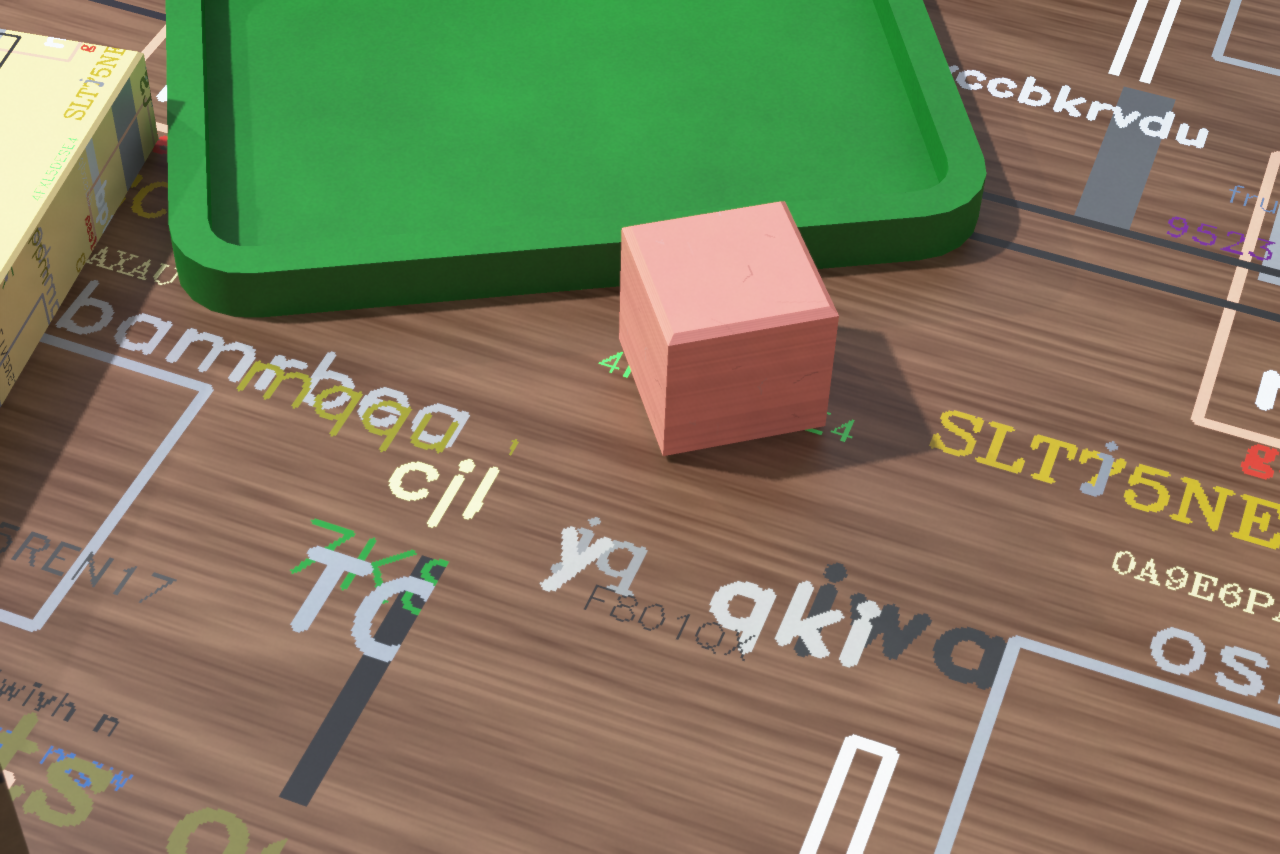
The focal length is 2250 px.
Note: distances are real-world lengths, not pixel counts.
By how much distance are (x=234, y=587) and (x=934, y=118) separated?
165mm

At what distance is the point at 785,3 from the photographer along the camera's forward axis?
1.546 ft

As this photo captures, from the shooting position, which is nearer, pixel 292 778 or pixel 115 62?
pixel 292 778

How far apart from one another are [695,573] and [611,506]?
2.0 cm

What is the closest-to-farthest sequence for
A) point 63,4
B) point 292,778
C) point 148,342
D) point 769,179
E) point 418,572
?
point 292,778
point 418,572
point 148,342
point 769,179
point 63,4

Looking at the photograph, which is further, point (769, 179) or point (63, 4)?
point (63, 4)

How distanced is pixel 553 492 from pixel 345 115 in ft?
0.343

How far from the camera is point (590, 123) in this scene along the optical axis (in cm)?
44.3

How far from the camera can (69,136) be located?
406mm

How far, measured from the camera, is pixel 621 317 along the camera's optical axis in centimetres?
39.9

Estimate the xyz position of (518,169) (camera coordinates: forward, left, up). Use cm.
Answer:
(43.3, 2.3, 5.0)

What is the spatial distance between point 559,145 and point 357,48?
0.168 feet

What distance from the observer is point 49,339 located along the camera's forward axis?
40.3 centimetres

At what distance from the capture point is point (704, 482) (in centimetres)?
38.3

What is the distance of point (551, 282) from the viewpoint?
412 mm

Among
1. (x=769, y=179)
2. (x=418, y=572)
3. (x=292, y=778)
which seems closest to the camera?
(x=292, y=778)

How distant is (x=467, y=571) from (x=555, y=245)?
69 mm

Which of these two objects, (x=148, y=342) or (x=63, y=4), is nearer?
(x=148, y=342)

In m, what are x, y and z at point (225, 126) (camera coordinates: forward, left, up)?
(0.440, 0.081, 0.059)

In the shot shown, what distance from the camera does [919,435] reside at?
0.392 metres

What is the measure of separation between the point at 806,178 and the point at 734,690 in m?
0.121

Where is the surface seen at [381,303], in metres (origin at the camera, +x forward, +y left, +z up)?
(0.410, 0.047, 0.023)

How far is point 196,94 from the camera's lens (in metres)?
0.433
